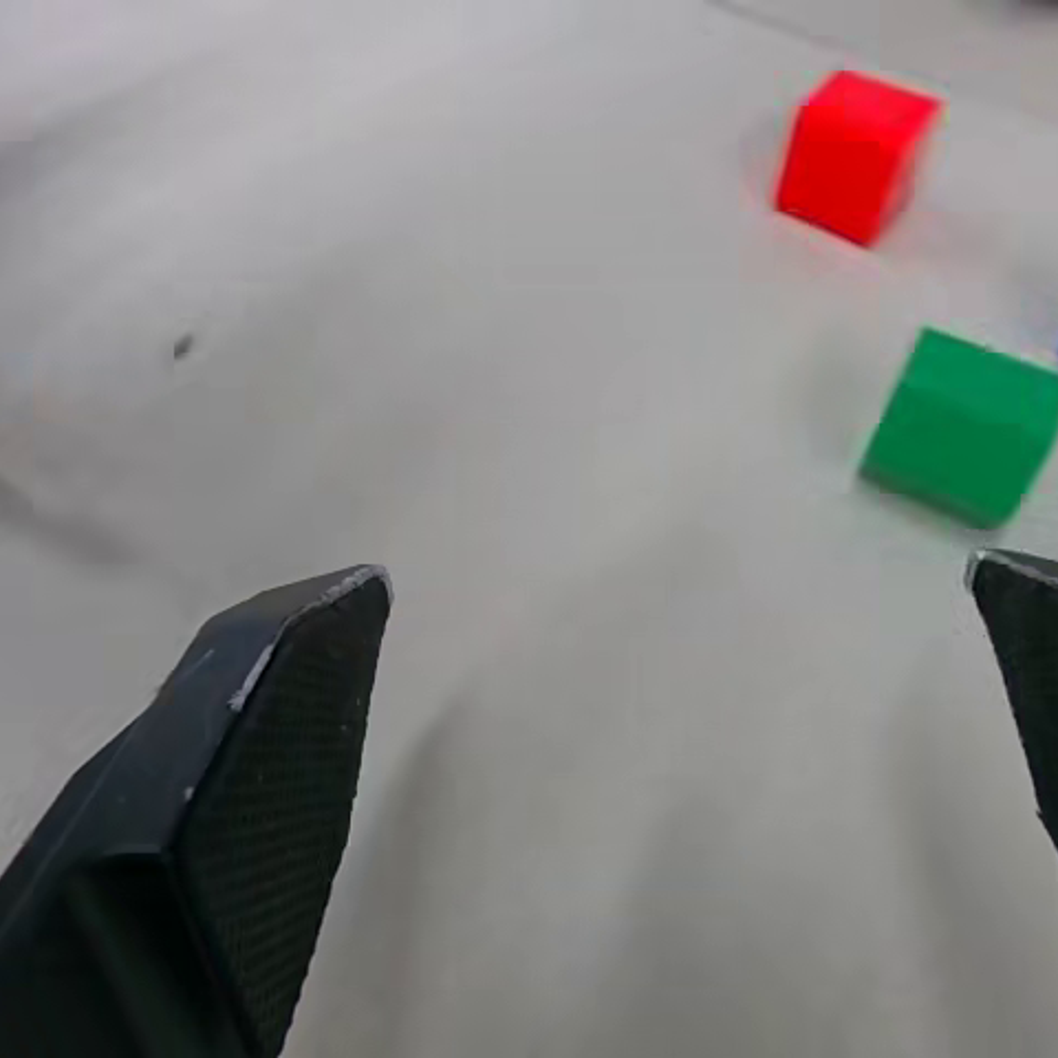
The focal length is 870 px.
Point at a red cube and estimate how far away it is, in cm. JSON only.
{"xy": [858, 133], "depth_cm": 21.8}
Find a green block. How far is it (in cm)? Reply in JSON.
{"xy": [973, 419], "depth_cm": 16.1}
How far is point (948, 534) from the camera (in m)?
0.17
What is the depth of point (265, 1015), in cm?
6.6
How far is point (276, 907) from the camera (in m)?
0.07
